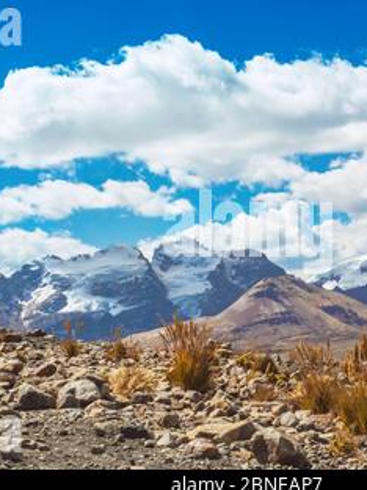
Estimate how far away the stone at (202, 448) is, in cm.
853.9
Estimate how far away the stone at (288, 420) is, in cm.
1096.9
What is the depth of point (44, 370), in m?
13.883
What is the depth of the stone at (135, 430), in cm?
940.6
